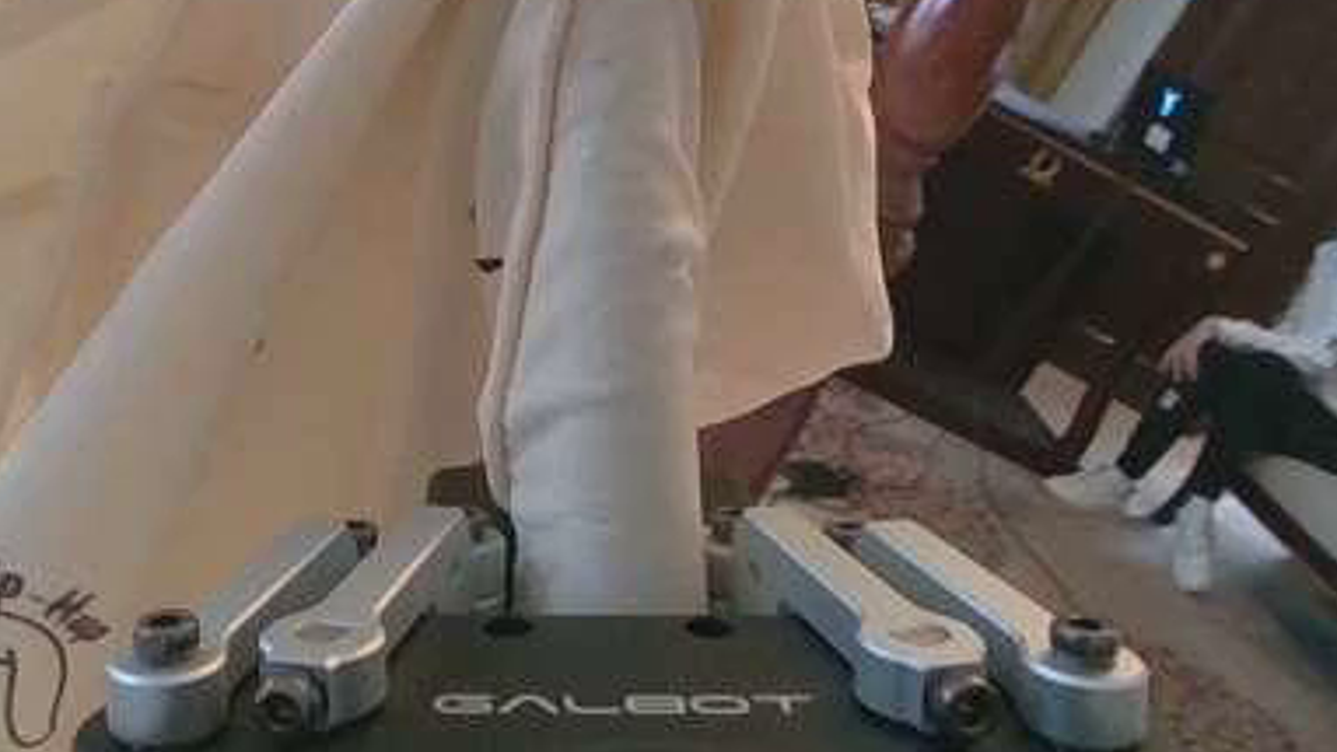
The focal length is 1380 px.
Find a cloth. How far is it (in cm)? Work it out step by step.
Location: (1251, 400)
Edges: (1169, 512), (1304, 385)
Span in the image = sqrt((1304 - 1169)^2 + (512 - 385)^2) = 185 px
Actual span: about 46.8 cm
Depth = focal length * actual span / span in the image = 1380 * 46.8 / 185 = 349.1 cm
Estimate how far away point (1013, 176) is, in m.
3.343
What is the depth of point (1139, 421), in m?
3.690
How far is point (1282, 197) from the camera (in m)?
4.575
